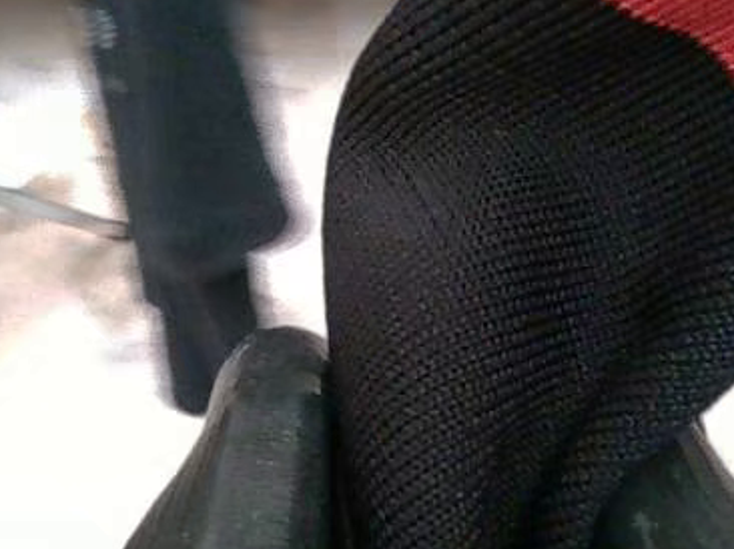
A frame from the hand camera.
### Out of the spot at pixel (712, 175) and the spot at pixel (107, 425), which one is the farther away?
the spot at pixel (107, 425)

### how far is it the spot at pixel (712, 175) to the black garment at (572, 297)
1.4 centimetres

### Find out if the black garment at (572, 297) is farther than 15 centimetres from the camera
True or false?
false

